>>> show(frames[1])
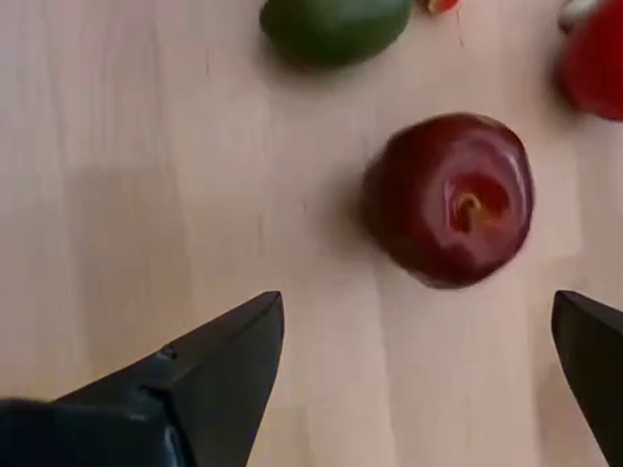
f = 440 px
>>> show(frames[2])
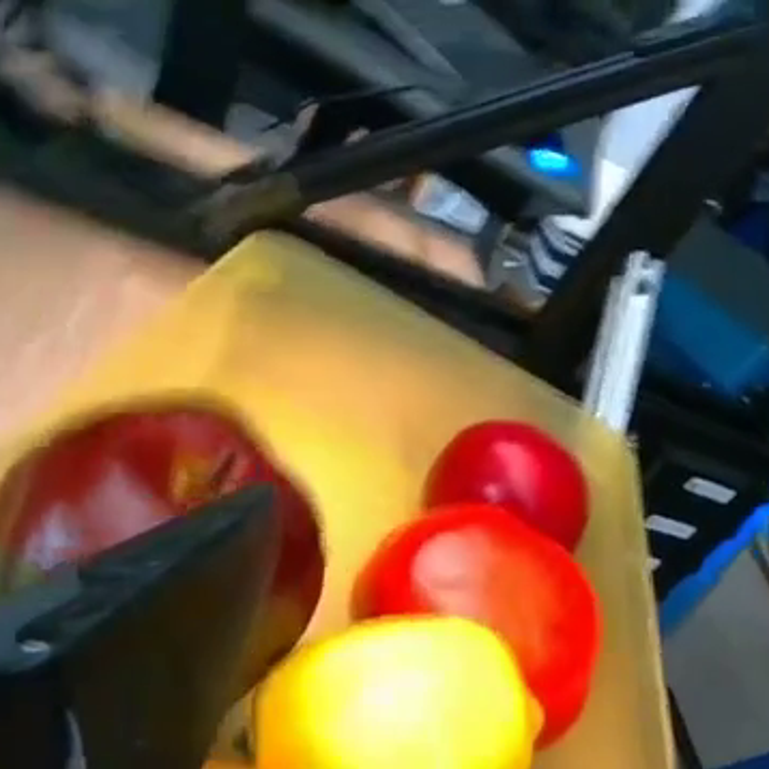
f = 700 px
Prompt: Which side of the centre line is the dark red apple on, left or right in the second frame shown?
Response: left

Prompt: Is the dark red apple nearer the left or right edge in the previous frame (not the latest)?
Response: right

